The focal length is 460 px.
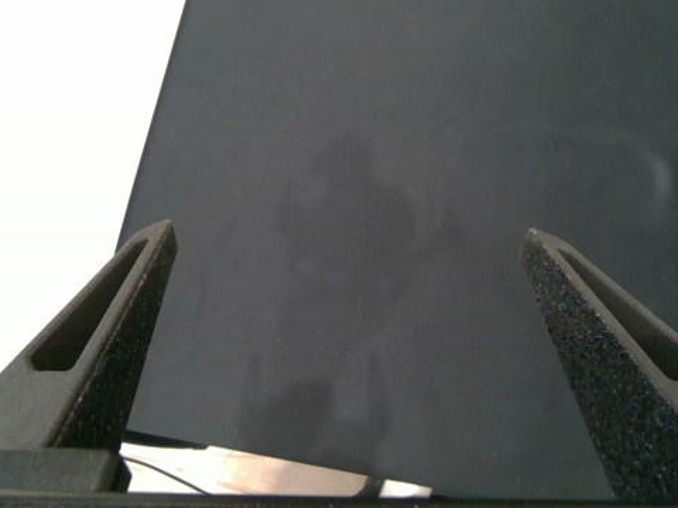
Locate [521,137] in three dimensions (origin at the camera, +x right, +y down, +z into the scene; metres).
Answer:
(0.182, -0.116, 0.468)

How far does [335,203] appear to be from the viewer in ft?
1.471

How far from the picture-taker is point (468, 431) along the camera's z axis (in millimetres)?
407

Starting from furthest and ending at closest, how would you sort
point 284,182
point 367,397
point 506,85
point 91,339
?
point 506,85 > point 284,182 > point 367,397 > point 91,339

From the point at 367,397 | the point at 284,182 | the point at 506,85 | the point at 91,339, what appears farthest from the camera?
the point at 506,85

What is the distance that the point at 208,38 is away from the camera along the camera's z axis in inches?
19.01

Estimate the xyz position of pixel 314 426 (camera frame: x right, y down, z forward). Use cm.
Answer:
(-2.2, 15.3, 40.3)

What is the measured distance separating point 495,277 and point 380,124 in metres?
0.187

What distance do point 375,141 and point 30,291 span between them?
1.208 ft

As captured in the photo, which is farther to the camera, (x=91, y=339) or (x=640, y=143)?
(x=640, y=143)

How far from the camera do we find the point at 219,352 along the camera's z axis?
415 millimetres

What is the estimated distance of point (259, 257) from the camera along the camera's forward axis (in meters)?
0.435

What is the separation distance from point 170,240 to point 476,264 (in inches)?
14.50

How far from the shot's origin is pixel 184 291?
1.397ft

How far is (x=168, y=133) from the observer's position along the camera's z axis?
45.9 centimetres

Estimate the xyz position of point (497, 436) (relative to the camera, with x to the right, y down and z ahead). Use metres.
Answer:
(0.138, 0.159, 0.407)

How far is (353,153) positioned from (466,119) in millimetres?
120

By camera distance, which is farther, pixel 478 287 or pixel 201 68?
pixel 201 68

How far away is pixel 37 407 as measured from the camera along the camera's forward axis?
66 millimetres

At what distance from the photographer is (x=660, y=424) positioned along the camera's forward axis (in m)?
0.077

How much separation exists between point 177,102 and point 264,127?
0.097 meters

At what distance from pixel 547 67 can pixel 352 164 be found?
230 mm

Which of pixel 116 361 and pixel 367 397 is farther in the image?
pixel 367 397
